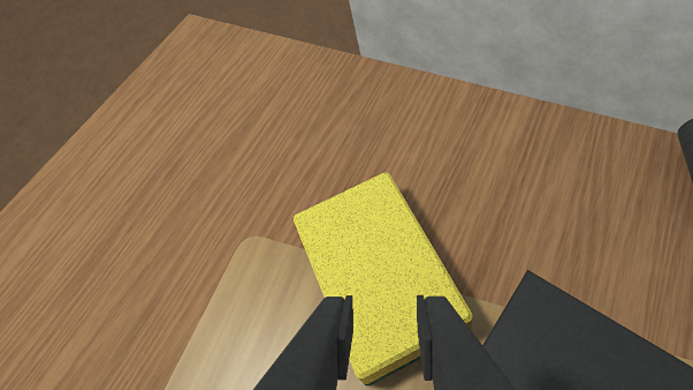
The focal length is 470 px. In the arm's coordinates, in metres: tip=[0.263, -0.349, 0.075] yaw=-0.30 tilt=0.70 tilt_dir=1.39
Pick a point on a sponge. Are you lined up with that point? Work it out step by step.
Sponge: at (377, 270)
Where the gripper would land if it went straight down: (416, 389)
Error right in the image ≈ -0.017 m
Error up in the image ≈ 0.055 m
Image right, in the arm's axes = (cos(yaw), sin(yaw)) = (cos(-0.30), sin(-0.30)) = (0.955, -0.296)
Image up, in the arm's axes = (-sin(yaw), cos(yaw)) = (0.296, 0.955)
Move = error right × image right + error up × image up = -0.017 × (0.955, -0.296) + 0.055 × (0.296, 0.955) = (0.000, 0.058) m
New position = tip + move = (0.263, -0.349) + (0.000, 0.058) = (0.263, -0.291) m
Length of the move = √(0.000² + 0.058²) = 0.058 m
Lined up (within 0.02 m)? 0.058 ≥ 0.02, so no
